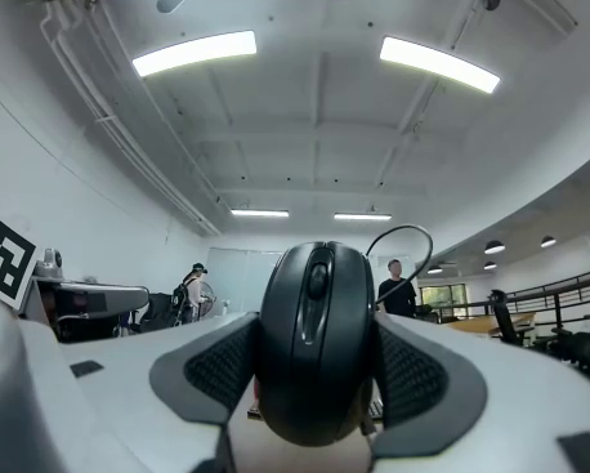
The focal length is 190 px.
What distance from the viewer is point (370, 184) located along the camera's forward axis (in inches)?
163.01

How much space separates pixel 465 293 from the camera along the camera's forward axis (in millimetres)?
5854

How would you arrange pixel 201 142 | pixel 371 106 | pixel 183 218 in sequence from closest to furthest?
pixel 371 106 < pixel 201 142 < pixel 183 218

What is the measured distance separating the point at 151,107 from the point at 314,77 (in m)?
2.553

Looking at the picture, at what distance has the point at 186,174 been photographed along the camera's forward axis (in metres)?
3.831

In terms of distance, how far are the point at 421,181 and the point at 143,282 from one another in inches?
236.45

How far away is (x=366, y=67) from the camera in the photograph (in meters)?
1.800

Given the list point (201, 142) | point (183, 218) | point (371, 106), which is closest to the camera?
point (371, 106)

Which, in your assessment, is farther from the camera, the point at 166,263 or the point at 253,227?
the point at 253,227

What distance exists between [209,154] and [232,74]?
5.944ft

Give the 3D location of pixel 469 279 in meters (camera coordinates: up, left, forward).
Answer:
(-1.825, -6.761, 5.897)

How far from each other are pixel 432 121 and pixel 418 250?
312.1cm

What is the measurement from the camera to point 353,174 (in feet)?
12.794

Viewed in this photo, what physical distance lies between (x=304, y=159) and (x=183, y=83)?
7.920ft

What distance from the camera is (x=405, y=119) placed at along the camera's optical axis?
2391 millimetres

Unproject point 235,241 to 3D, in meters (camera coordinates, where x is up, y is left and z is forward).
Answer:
(-0.145, 1.571, 5.051)

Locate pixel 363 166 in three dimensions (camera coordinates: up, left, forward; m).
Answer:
(1.405, -1.386, 3.624)

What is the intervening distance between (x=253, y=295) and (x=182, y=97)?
13.629 feet

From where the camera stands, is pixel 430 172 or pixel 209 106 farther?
pixel 430 172

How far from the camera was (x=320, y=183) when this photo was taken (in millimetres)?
4223

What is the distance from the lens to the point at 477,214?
2391 mm

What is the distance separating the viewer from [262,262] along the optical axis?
4.821 metres

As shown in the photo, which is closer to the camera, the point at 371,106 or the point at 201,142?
the point at 371,106
